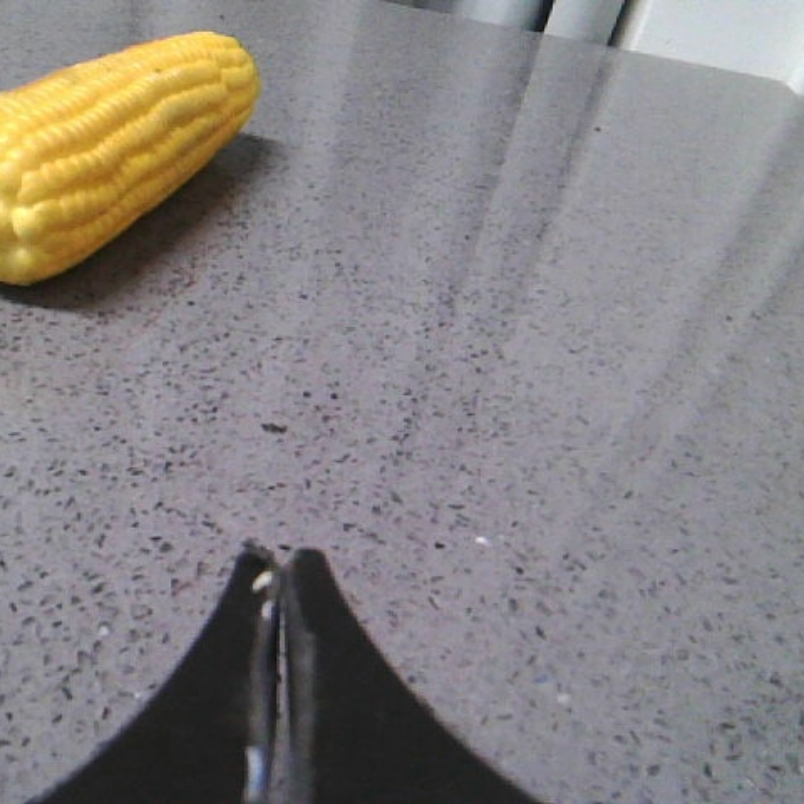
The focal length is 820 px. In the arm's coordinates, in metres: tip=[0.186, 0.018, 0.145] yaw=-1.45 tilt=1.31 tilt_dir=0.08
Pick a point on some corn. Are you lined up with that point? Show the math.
Corn: at (86, 151)
Where the gripper would land if lowered straight down: (258, 754)
Gap right in the picture ≈ -0.052 m
Gap up in the picture ≈ 0.143 m
Picture right, in the arm's axes = (cos(yaw), sin(yaw)) = (cos(-1.45), sin(-1.45)) = (0.121, -0.993)
Picture up, in the arm's axes = (-sin(yaw), cos(yaw)) = (0.993, 0.121)
Move = gap right × picture right + gap up × picture up = -0.052 × (0.121, -0.993) + 0.143 × (0.993, 0.121) = (0.136, 0.069) m
Goal = tip + move = (0.186, 0.018) + (0.136, 0.069) = (0.322, 0.087) m
Length of the move = √(0.136² + 0.069²) = 0.153 m
Lined up (within 0.02 m)? 0.153 ≥ 0.02, so no
